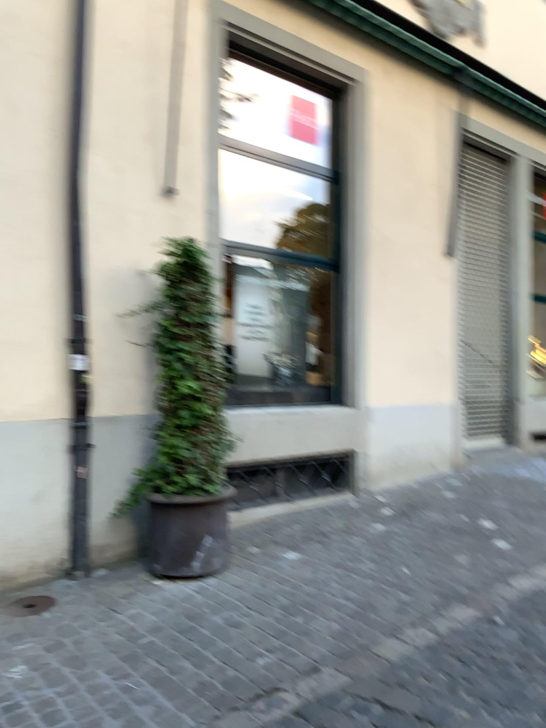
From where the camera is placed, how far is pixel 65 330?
394cm

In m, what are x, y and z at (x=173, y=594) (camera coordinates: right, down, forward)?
(-0.56, 1.35, 3.42)

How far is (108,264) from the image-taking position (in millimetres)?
4148

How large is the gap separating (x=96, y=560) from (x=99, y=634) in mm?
1014

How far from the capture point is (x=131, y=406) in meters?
4.22

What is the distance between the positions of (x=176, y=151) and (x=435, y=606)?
11.6ft

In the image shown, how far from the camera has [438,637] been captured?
283 cm

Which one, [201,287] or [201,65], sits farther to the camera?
[201,65]

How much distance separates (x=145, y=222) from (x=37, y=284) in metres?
0.93

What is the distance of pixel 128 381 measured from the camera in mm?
4223

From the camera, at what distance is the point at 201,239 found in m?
4.68

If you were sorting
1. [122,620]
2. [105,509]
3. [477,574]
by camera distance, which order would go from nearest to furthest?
[122,620] < [477,574] < [105,509]

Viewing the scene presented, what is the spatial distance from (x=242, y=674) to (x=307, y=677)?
0.28 m

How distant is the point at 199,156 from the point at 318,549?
302 cm

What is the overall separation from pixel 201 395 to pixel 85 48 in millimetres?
2469

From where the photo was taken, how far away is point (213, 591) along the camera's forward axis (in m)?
3.43

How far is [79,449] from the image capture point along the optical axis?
13.1ft

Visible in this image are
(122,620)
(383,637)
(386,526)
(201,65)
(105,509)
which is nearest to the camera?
(383,637)

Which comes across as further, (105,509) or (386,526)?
(386,526)

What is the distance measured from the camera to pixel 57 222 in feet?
12.8

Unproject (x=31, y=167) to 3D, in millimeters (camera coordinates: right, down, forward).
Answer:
(-1515, -1186, 3807)

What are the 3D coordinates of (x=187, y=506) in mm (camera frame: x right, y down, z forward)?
(-529, 943, 3797)
